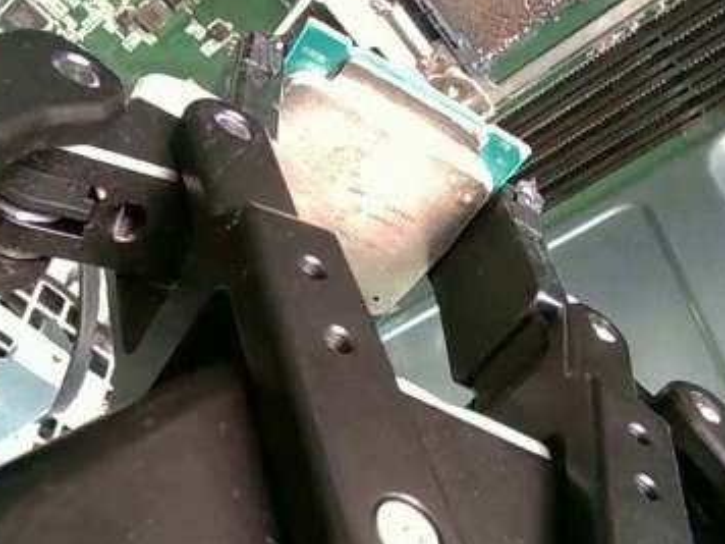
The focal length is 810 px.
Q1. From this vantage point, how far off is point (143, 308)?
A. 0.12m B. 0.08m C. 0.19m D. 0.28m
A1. A. 0.12m

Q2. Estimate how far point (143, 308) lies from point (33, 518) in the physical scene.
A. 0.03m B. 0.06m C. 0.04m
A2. B. 0.06m

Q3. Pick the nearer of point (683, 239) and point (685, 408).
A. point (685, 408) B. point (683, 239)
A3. A. point (685, 408)

